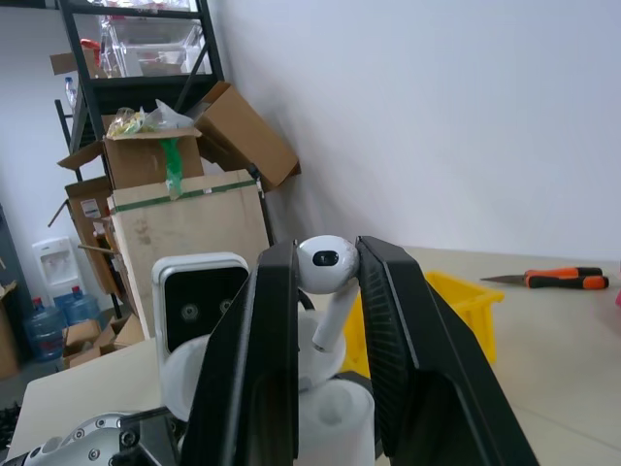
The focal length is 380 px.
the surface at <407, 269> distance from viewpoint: 7.6 cm
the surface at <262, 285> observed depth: 7.1 cm
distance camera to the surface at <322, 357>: 11.3 cm
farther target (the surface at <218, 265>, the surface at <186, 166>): the surface at <186, 166>
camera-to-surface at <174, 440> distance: 17.8 cm
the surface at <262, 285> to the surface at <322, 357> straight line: 5.2 cm
